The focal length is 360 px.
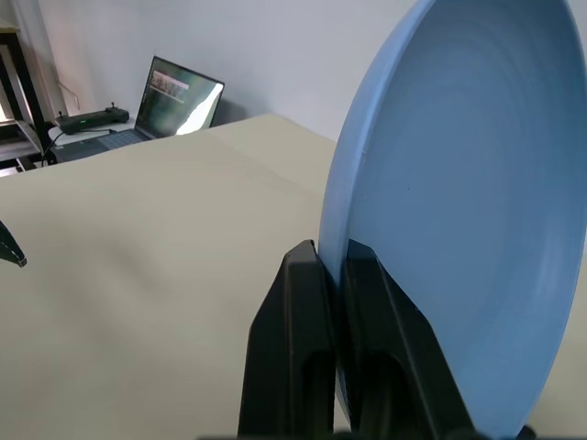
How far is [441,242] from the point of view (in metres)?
0.146

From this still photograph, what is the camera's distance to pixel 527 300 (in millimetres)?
182

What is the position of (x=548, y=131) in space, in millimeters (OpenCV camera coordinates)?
(121, -42, 167)

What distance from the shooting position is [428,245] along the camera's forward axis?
0.139 m

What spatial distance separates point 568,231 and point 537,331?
0.053 metres

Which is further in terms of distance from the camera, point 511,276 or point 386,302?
point 511,276

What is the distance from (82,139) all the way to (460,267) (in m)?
1.018

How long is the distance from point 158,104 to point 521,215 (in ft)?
3.129

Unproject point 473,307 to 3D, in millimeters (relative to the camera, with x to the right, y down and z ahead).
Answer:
(89, 42, 174)

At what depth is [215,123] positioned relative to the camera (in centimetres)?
100.1

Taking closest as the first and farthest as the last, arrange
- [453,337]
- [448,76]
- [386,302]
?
[386,302]
[448,76]
[453,337]

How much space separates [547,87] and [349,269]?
0.473 ft

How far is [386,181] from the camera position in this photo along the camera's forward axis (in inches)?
4.53

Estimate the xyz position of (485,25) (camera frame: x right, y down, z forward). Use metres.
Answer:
(0.069, -0.069, 0.125)

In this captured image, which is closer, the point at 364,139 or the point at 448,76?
the point at 364,139

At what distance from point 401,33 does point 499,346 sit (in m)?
0.159

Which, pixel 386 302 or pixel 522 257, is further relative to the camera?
pixel 522 257

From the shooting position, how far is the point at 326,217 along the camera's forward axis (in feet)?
0.262

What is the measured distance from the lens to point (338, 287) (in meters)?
0.076

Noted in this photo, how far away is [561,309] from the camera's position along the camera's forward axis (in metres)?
0.180

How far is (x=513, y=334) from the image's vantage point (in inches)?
6.98

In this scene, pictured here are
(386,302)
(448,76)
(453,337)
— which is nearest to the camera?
(386,302)

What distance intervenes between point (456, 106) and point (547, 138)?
7.0 centimetres
